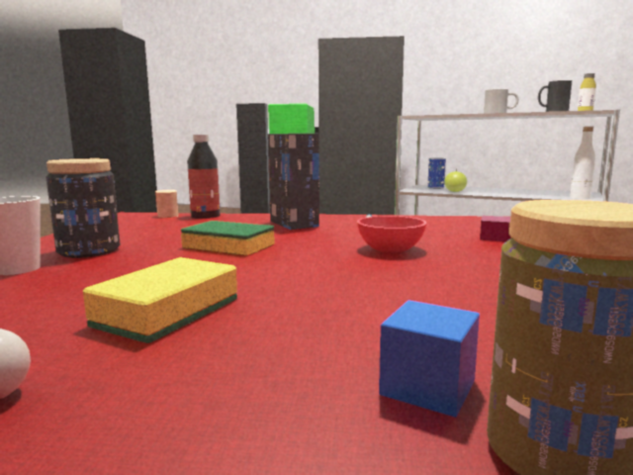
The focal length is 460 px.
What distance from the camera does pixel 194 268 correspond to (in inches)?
17.04

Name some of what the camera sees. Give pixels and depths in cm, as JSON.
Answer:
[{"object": "bottle", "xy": [203, 180], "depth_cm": 87.3}, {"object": "cup", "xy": [19, 235], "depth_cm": 52.7}, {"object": "sponge", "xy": [227, 237], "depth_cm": 61.7}]

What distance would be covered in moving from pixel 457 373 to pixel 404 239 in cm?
35.1

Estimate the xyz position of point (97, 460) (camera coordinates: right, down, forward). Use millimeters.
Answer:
(-107, 109, 226)

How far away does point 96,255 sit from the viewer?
0.612 meters

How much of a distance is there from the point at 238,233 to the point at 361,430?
1.332 feet

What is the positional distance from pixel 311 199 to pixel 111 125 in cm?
162.3

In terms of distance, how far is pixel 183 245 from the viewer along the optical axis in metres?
0.651

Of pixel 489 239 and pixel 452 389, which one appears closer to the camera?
pixel 452 389

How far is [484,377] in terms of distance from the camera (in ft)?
0.985

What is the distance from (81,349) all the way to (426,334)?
0.833 feet

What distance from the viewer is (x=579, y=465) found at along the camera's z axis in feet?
0.623

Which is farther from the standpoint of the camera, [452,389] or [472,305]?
[472,305]

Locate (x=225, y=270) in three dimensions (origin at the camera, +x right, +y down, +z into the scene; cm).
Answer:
(-8.5, 3.1, 42.8)

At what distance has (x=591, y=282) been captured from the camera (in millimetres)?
174

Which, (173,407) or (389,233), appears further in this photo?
(389,233)

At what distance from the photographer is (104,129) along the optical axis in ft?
6.769

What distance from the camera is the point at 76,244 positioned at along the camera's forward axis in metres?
0.595
